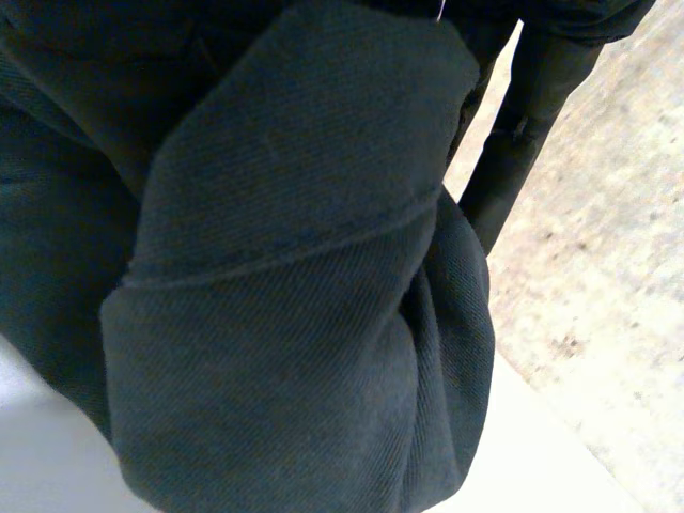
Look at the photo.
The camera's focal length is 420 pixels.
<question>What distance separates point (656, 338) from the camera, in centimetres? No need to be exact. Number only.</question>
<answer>47</answer>
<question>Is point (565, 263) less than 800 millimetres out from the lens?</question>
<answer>yes</answer>
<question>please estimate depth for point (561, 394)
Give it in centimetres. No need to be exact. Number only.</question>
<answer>51</answer>
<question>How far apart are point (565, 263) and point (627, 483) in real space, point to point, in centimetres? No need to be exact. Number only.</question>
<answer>25</answer>
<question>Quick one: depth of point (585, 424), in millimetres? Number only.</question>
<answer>490</answer>
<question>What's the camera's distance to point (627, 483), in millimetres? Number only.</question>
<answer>465</answer>
